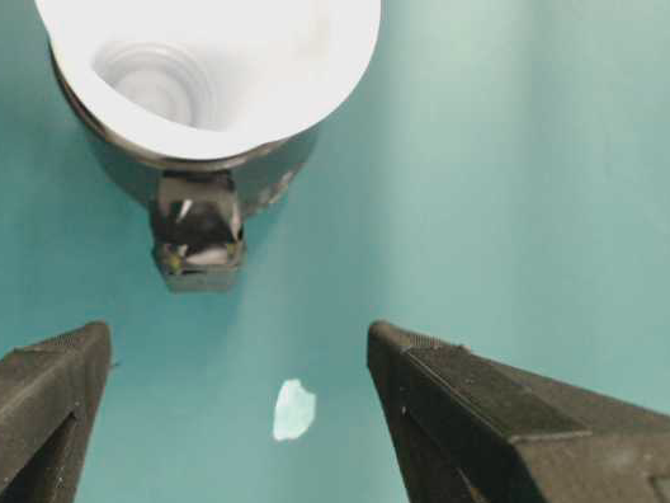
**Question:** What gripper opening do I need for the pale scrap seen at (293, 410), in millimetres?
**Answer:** ~13 millimetres

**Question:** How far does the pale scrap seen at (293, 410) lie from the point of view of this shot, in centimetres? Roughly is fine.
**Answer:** ~24 centimetres

